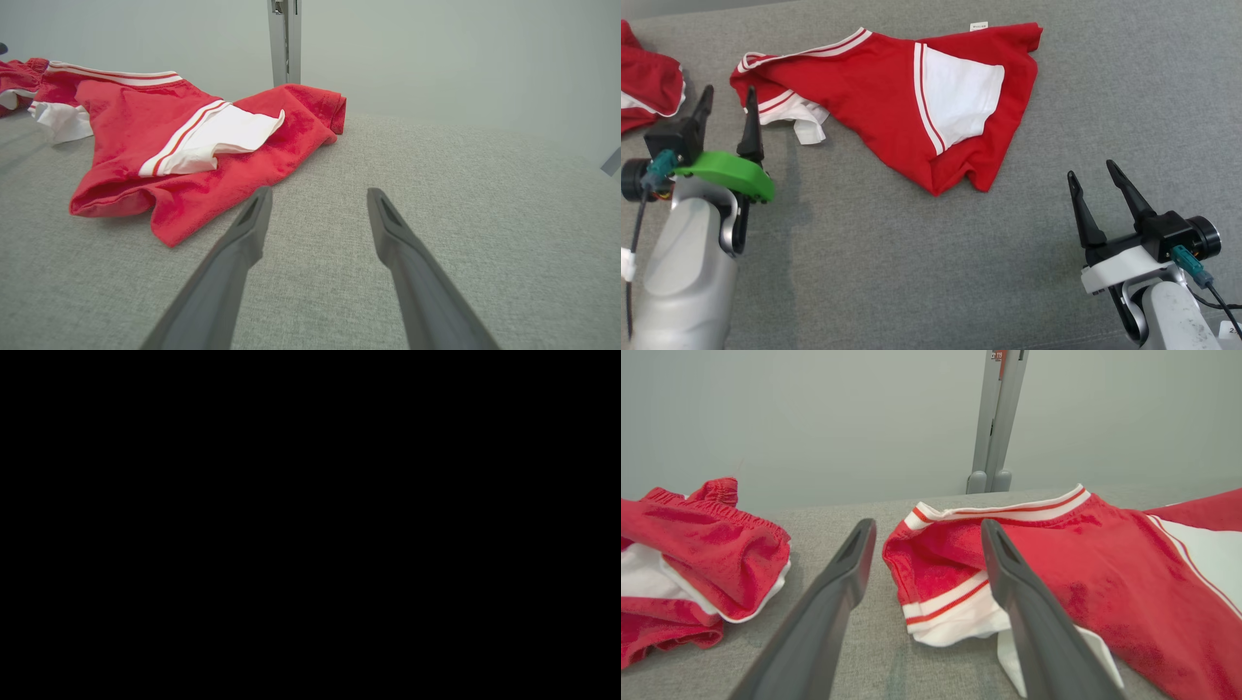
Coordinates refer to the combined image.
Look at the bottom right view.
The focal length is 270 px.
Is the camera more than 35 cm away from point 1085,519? no
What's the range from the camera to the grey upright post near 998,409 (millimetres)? 526 mm
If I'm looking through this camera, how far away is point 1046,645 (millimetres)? 63 mm
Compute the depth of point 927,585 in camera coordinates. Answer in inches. 7.2 in
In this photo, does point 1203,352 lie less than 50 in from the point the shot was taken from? yes
